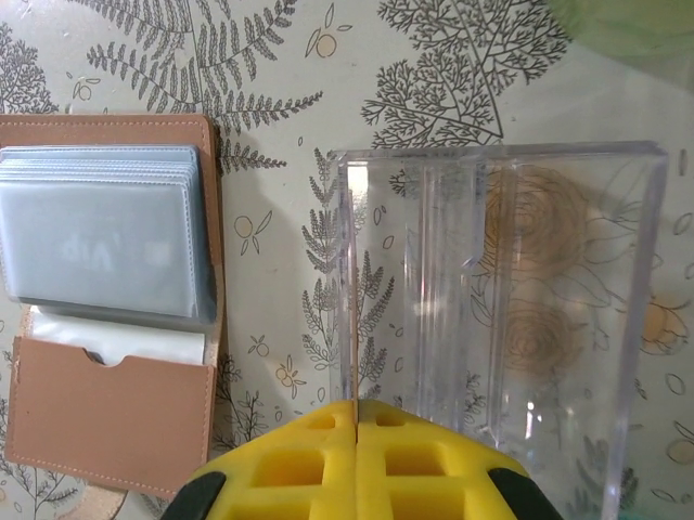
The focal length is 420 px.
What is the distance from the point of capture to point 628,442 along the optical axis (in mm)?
150

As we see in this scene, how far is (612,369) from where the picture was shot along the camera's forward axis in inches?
5.75

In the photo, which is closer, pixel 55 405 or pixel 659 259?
pixel 659 259

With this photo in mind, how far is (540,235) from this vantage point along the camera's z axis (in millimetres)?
142

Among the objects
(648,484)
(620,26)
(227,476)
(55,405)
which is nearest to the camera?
(227,476)

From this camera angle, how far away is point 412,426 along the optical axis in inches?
2.99

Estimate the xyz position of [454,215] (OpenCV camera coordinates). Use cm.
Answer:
(3.6, -1.6, 14.7)

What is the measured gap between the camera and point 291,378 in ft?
0.585

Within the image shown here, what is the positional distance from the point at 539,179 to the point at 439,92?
4.4 centimetres

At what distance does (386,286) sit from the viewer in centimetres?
15.8

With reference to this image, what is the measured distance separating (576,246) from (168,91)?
16.1 centimetres

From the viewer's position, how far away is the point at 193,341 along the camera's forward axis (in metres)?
0.178

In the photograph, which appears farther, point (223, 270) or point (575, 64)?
point (223, 270)

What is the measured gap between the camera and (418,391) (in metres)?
0.164

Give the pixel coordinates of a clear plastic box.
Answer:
(542, 303)

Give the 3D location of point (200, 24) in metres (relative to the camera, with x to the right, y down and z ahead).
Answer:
(-0.056, -0.088, 0.156)

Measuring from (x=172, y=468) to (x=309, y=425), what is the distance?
136 mm
